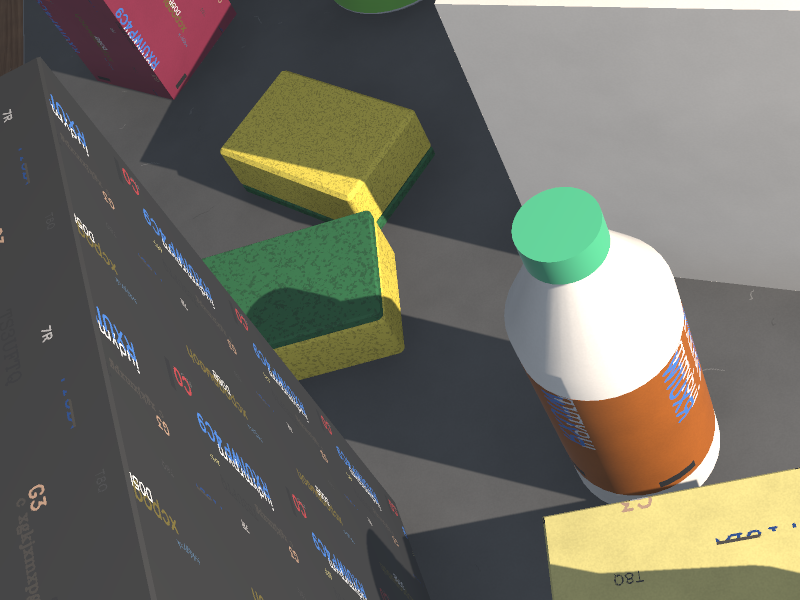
### Need the farther of the bottle at [609, 351] and the sponge at [319, 293] from the camera.
The sponge.

### between the surface at [477, 62] and the surface at [637, 583] which is further from camera
The surface at [477, 62].

### Estimate depth: the surface at [509, 281]. [cm]
61.5 centimeters.

### Pick the nearer of the surface at [537, 586] and the surface at [676, 313].
The surface at [676, 313].

### Measure the sponge at [319, 293] to the bottle at [609, 351], straight line. [cm]
19.5 centimeters.

### The surface at [631, 193] is less than 70 centimeters from camera, true? Return a boolean.
True

### Is the surface at [512, 57] more distant from the camera than 30 centimeters? Return a boolean.
True

